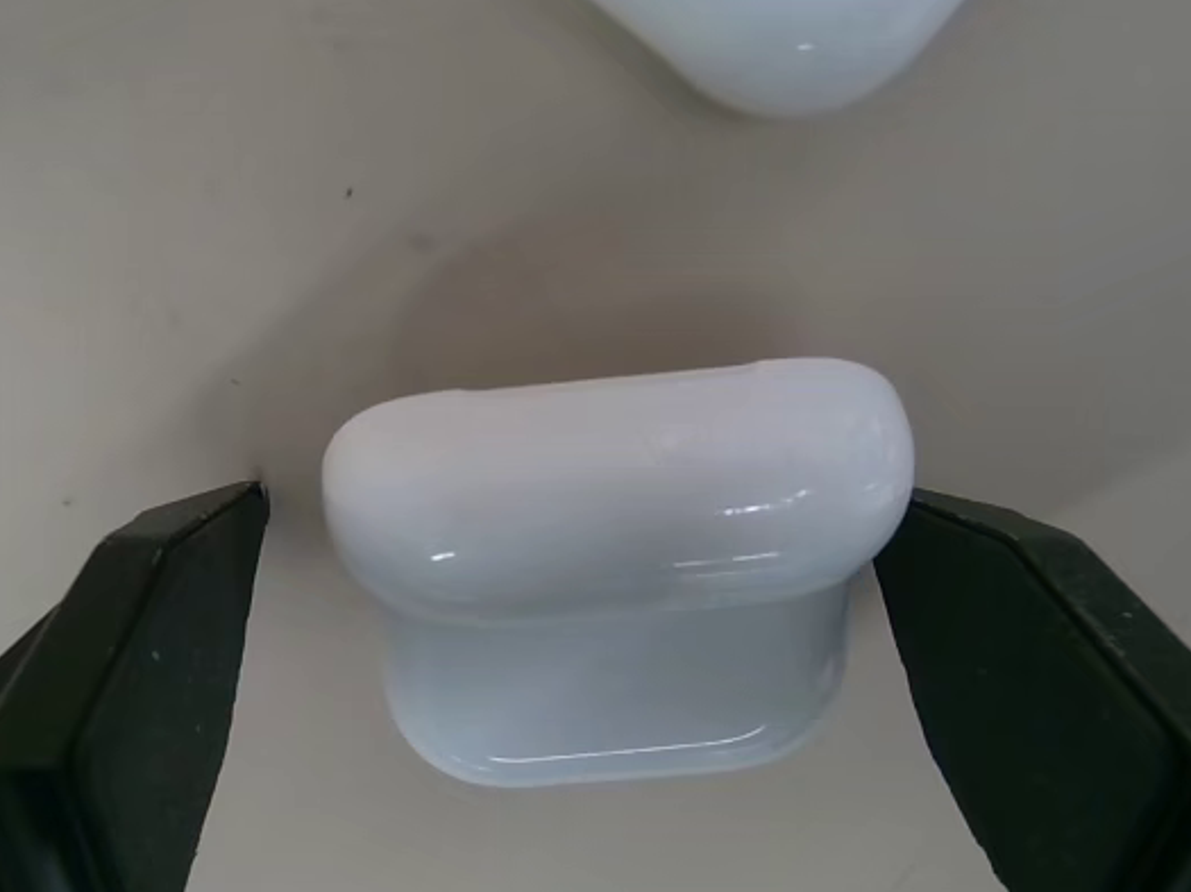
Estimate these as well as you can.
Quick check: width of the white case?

1.7 inches.

